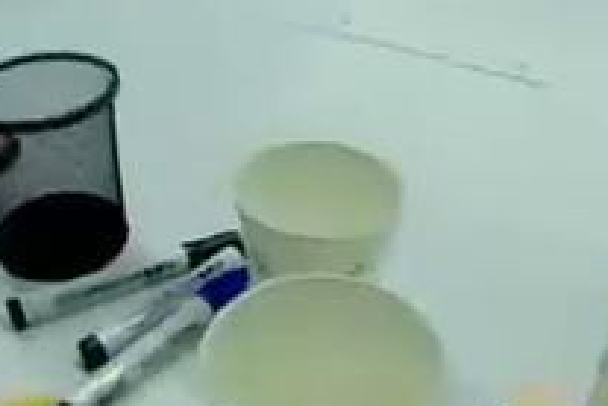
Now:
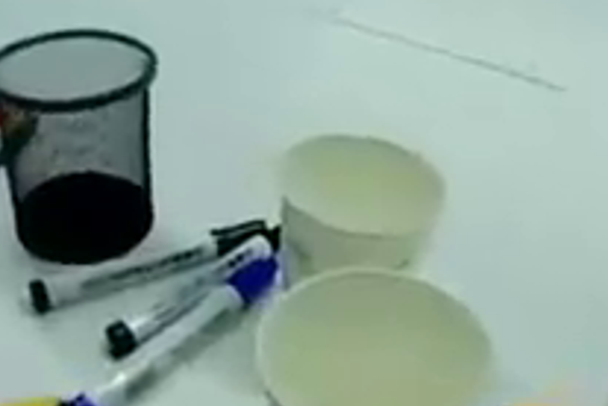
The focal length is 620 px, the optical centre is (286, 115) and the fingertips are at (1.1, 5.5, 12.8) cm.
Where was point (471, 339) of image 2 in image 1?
[422, 342]
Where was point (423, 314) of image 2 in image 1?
[373, 318]
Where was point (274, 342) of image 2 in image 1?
[219, 352]
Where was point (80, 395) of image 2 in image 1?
[67, 402]
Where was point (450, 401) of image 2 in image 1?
[406, 405]
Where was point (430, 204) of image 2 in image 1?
[388, 207]
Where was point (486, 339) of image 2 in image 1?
[437, 341]
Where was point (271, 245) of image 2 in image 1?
[241, 255]
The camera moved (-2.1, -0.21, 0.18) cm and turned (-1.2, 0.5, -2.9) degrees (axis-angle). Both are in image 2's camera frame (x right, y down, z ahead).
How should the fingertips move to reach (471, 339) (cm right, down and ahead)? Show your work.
Match in image 1: (422, 342)
Lens distortion: too large to triangulate
Estimated depth ≈ 18.7 cm
Right of the camera ≈ 6.0 cm
Down from the camera ≈ 7.3 cm
Offset = (right, down, depth) − fingertips = (6.0, 7.3, 18.7) − (1.1, 5.5, 12.8) = (4.9, 1.8, 5.9) cm
Is that point where the fingertips would close? no
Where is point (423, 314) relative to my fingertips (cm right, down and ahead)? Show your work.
Match in image 1: (373, 318)
Lens distortion: significant, but it mostly cancels in the depth
Without the rotation = (373, 318) rotated by (1.2, -0.5, 2.9) degrees = (357, 307)
Shift in x = 357 − 423 = -66 px
Pixels from centre = 357 − 286 = 71 px
Depth = (focal length × move right − pixels from centre × move ahead) ÷ shift = (620 × (-2.1) − 71 × 0.18) ÷ (-66) = (-1302 − 12.78) ÷ (-66) = -1314.78 ÷ (-66) = 19.9 cm
Right of the camera ≈ 4.6 cm
Down from the camera ≈ 6.7 cm
Offset = (right, down, depth) − fingertips = (4.6, 6.7, 19.9) − (1.1, 5.5, 12.8) = (3.5, 1.2, 7.1) cm
Is that point where the fingertips would close? no
